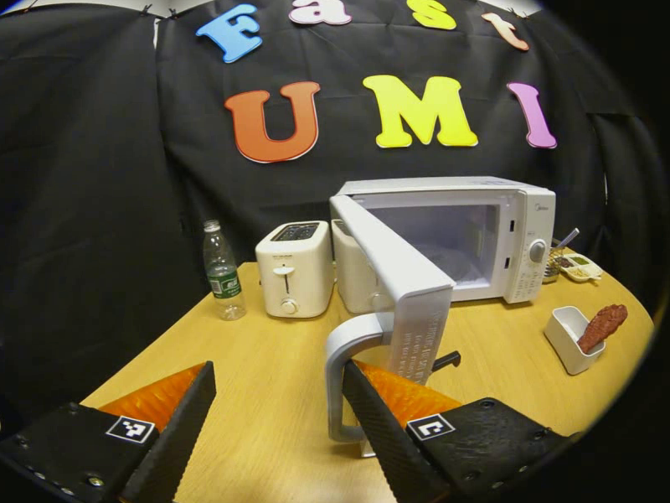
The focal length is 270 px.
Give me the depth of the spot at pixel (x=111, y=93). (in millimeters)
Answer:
Roughly 460 mm
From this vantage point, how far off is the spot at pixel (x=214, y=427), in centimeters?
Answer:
Roughly 23.0 cm
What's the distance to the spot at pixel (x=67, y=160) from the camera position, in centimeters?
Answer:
Roughly 41.0 cm
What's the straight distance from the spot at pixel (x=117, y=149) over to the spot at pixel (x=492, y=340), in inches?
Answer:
Roughly 40.7 in
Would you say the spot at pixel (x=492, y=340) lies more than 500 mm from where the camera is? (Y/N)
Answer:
N
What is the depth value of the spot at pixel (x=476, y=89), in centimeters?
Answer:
Roughly 66.6 cm
